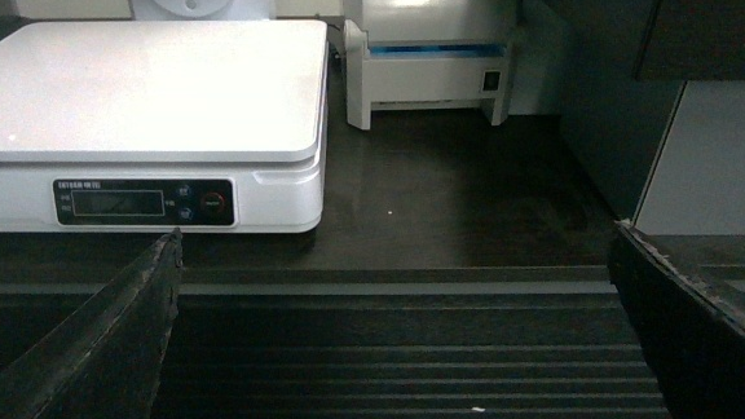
The off-center distance of the white-and-blue printer from the gripper centerline is 3 inches right.
